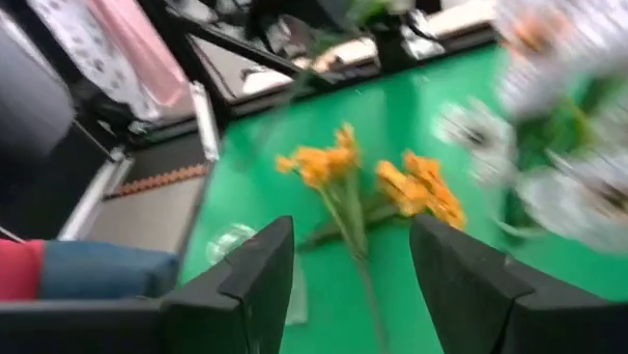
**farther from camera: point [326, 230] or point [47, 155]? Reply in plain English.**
In this photo, of point [326, 230] and point [47, 155], the more distant one is point [47, 155].

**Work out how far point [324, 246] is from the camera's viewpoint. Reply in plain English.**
Along the camera's viewing axis, point [324, 246] is 1.4 ft out.

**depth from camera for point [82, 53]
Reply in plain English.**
In camera coordinates, point [82, 53] has a depth of 7.8 ft.

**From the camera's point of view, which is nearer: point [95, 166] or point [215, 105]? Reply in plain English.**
The nearer to the camera, of point [95, 166] and point [215, 105], is point [215, 105].

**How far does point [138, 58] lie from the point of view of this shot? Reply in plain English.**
The z-distance from the camera to point [138, 58] is 9.0 ft.

